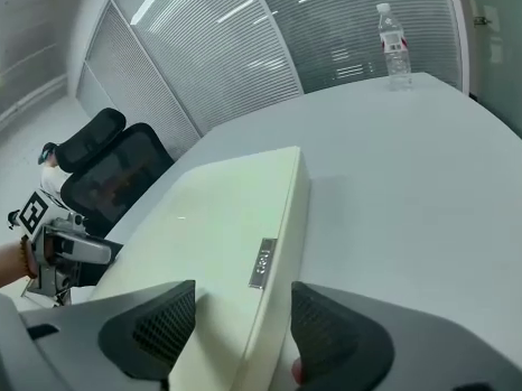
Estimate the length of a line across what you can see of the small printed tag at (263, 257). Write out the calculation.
True size ~ 3.2 cm
Opposite edges: (255, 288), (269, 239)
Size in pixels = sqrt((269 - 255)**2 + (288 - 239)**2) = 51 px
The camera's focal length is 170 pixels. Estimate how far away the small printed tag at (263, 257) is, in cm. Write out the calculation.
Depth = focal length * true size / size in pixels = 170 * 3.2 / 51 = 10.7 cm
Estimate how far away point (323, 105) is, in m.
0.385
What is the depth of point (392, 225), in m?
0.129
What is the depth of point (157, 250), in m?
0.137
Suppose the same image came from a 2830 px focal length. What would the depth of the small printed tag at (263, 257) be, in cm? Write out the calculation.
Depth = focal length * true size / size in pixels = 2830 * 3.2 / 51 = 177.6 cm
